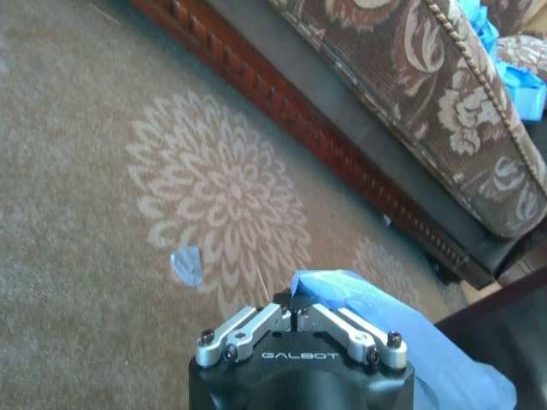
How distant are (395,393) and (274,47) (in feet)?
1.938

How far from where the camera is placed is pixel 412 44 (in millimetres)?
537

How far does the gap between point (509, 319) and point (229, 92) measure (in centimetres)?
75.4

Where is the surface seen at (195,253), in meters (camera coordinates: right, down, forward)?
(-0.142, 0.058, 0.482)

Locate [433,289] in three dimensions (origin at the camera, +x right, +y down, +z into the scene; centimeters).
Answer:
(65.9, 25.4, 116.9)

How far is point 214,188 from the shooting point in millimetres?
579

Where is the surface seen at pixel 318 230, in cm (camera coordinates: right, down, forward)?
(11.3, 4.4, 77.0)

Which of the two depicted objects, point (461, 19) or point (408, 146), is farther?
point (408, 146)

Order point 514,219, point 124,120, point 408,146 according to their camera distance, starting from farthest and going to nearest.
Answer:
point 514,219 → point 408,146 → point 124,120

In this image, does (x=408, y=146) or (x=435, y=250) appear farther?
(x=435, y=250)

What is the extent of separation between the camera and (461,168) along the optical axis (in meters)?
0.717

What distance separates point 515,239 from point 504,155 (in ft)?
1.508

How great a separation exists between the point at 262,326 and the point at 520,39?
1.338 metres

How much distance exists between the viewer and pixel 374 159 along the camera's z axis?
0.803m

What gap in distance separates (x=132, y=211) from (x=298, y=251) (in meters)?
0.373

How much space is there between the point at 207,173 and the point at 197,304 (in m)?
0.220

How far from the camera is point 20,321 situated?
0.301 metres

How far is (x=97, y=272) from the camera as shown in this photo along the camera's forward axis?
37.1 cm

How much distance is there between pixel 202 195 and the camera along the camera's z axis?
55.0 cm

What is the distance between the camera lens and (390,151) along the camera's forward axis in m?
0.786

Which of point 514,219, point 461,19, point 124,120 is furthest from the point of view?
point 514,219

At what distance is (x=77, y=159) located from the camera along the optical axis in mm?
416

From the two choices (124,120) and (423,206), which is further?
(423,206)
